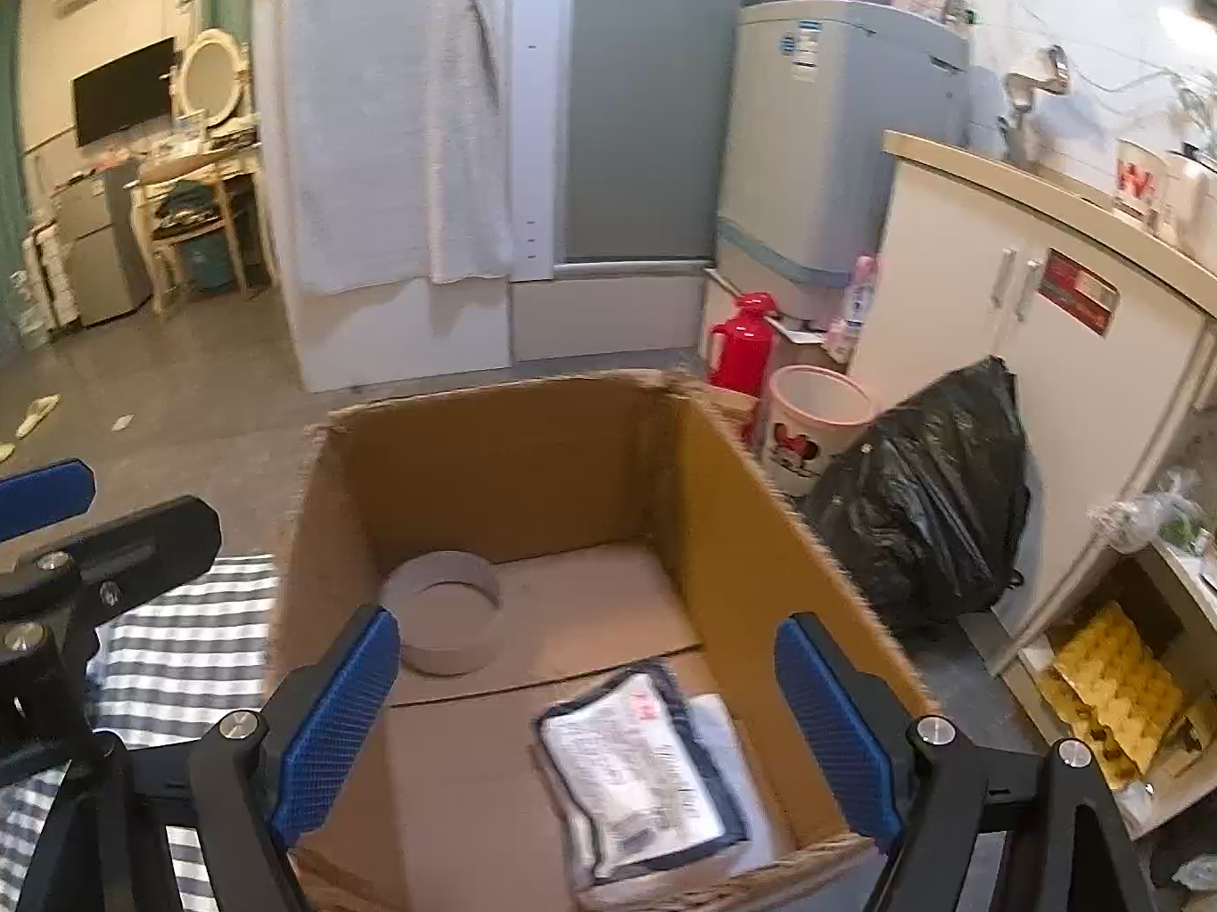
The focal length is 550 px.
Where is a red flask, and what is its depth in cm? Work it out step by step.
Position in the image: (740, 366)
Opposite edges: (709, 331), (772, 347)
Size in the image = √((772 − 709)² + (347 − 331)²) = 65 px
Actual size ≈ 14.3 cm
Distance from the camera = focal length × actual size ÷ size in the image = 550 × 14.3 ÷ 65 = 121.0 cm
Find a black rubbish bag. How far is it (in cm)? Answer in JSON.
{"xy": [924, 507], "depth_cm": 74.4}
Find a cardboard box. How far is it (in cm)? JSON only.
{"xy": [626, 520], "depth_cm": 39.6}
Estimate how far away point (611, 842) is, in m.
0.22
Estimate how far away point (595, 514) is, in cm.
38.5
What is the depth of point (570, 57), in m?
1.09
